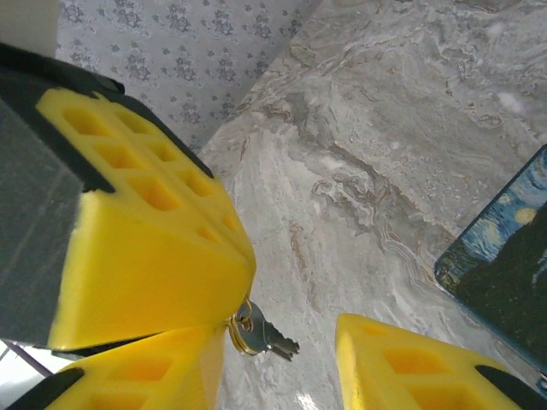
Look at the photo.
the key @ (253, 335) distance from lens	8.7 centimetres
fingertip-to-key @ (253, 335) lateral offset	0.7 centimetres to the left
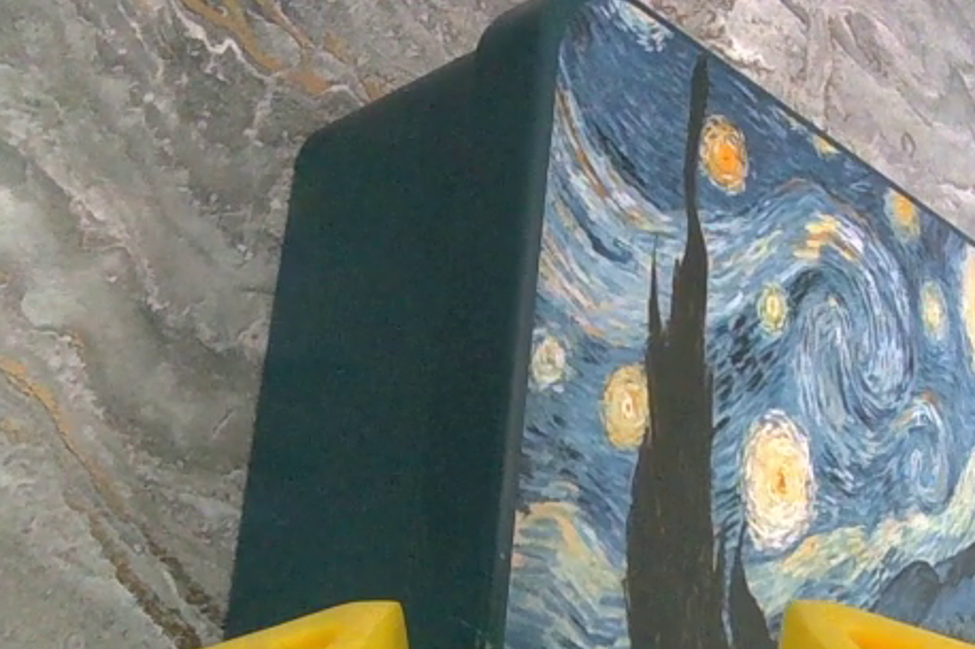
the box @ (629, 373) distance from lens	11.5 centimetres
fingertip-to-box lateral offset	0.5 centimetres to the right
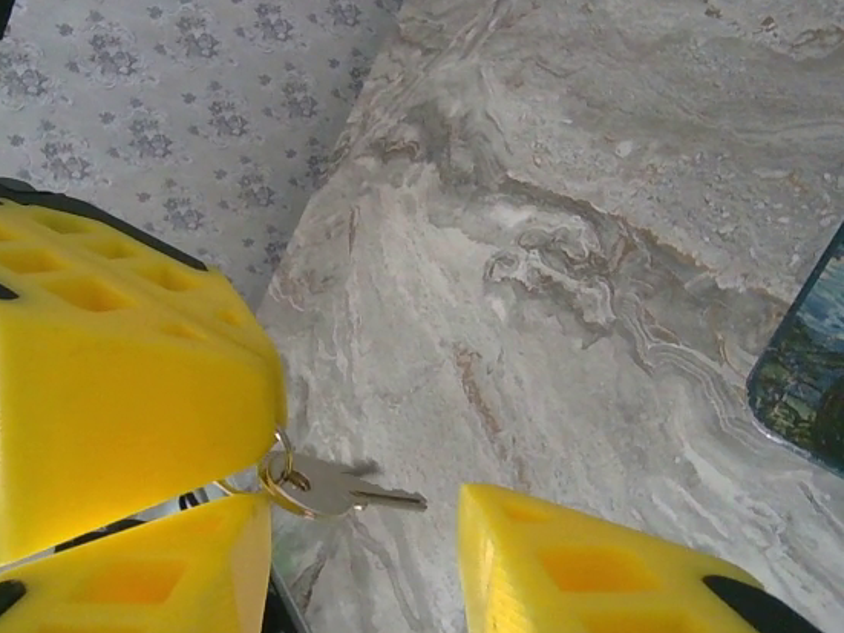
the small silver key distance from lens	9.3 centimetres
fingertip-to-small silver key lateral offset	0.7 centimetres to the left
